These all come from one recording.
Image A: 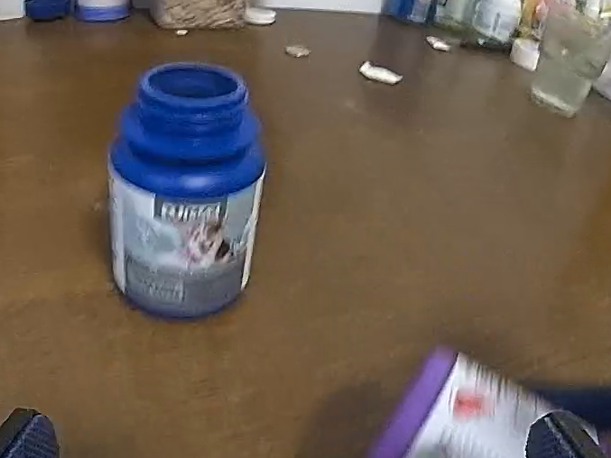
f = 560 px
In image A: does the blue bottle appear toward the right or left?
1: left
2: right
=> 1: left
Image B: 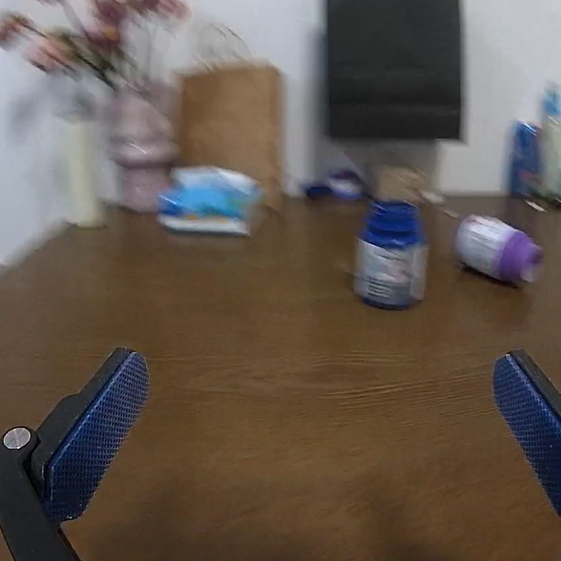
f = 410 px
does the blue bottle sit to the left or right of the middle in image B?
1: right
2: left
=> 1: right
